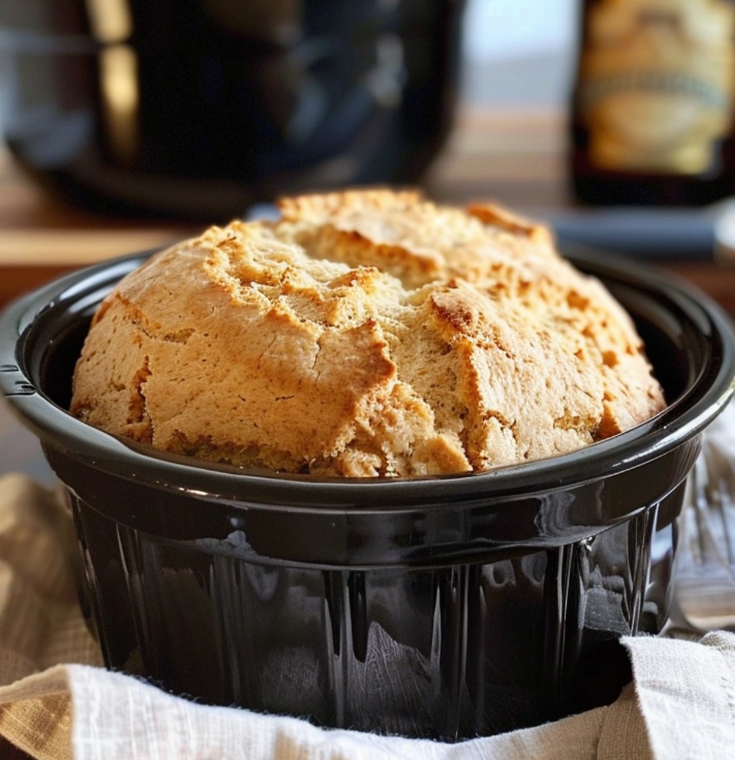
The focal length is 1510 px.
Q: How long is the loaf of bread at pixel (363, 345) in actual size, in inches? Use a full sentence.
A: The longest visible dimension of the loaf of bread at pixel (363, 345) is 6.1 in.
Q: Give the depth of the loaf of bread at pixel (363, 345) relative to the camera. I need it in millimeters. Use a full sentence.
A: Measured from the camera, the loaf of bread at pixel (363, 345) is 405 mm away.
